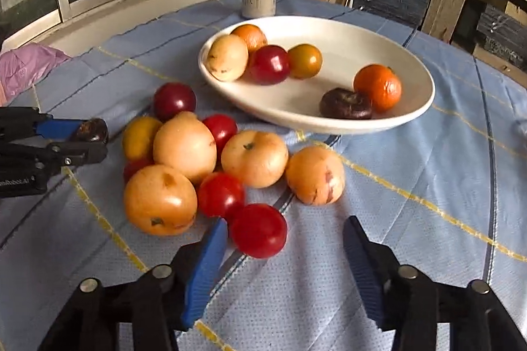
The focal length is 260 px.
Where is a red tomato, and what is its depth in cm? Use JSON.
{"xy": [258, 230], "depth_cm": 13.0}
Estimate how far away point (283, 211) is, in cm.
16.7
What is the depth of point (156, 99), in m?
0.200
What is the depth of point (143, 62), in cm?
31.0
